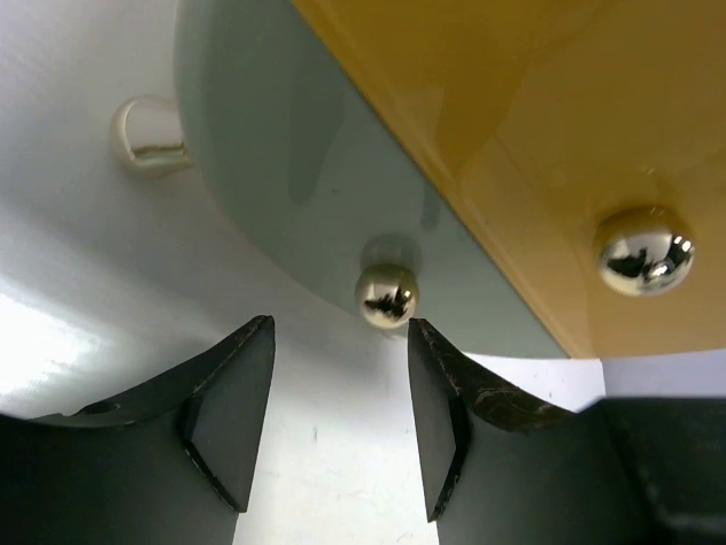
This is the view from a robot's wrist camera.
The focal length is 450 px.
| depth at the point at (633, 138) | 3.7 inches |
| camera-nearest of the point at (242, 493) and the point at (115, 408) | the point at (115, 408) |
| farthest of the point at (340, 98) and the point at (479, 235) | the point at (479, 235) |
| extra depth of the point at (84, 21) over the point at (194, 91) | 2.1 inches |
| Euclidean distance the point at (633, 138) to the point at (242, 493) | 4.7 inches |
